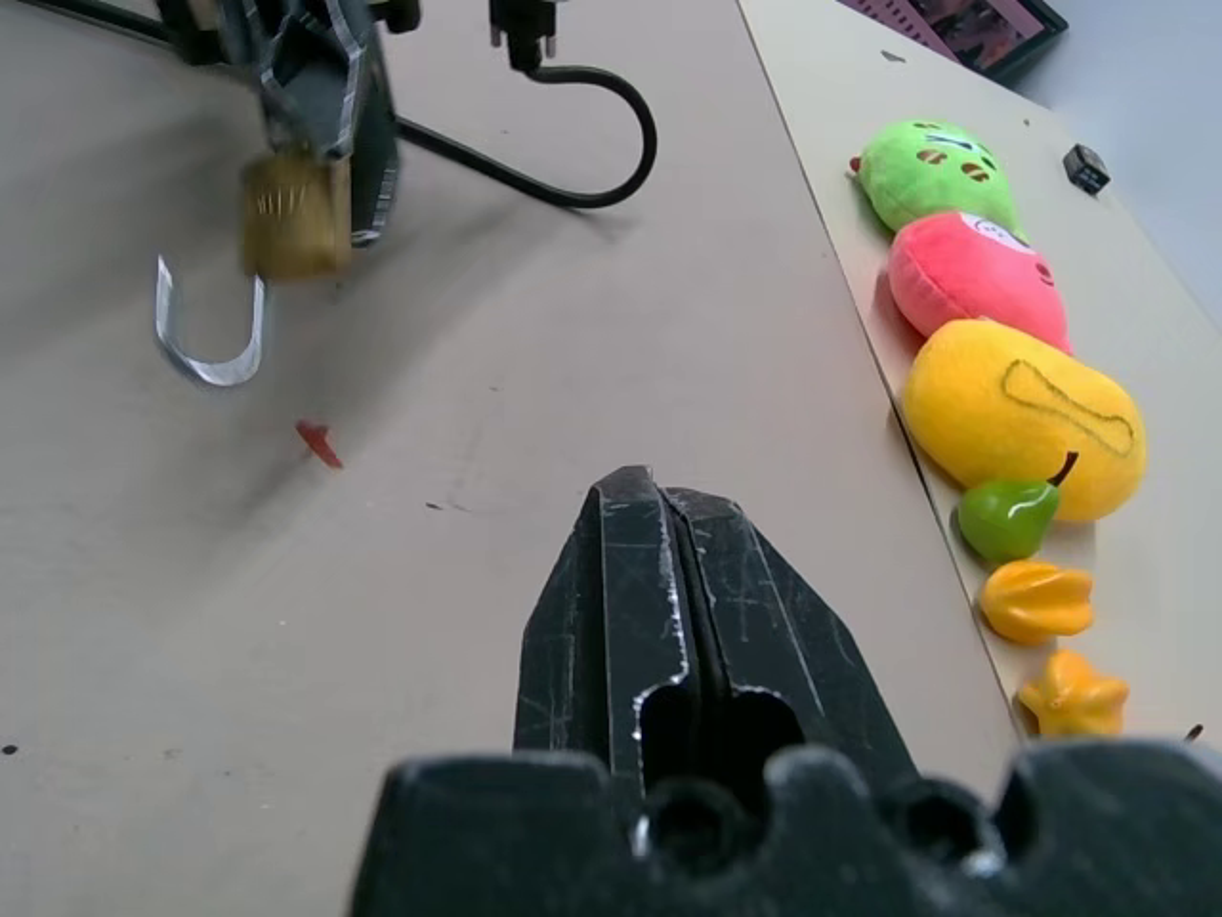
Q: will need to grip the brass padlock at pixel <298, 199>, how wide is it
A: 0.7 in
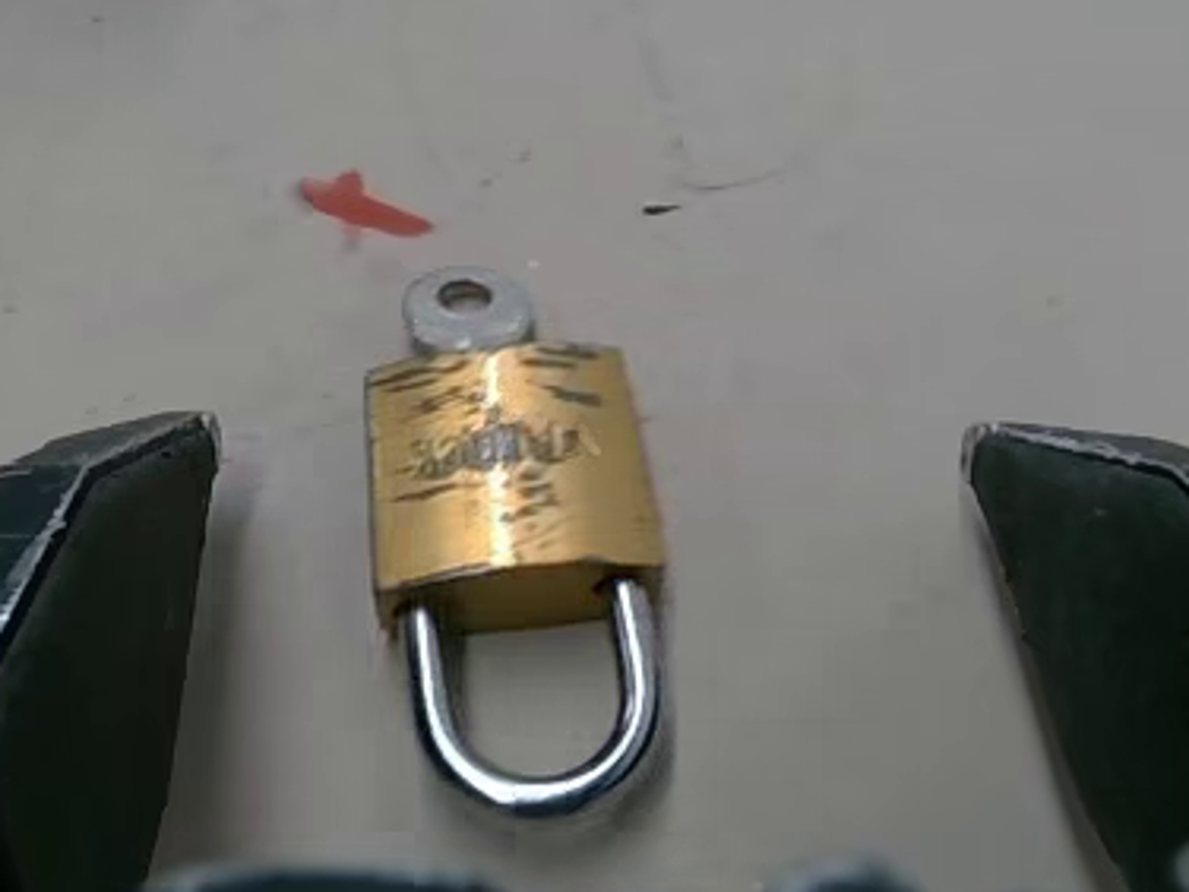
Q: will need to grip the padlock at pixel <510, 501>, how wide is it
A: 0.9 in
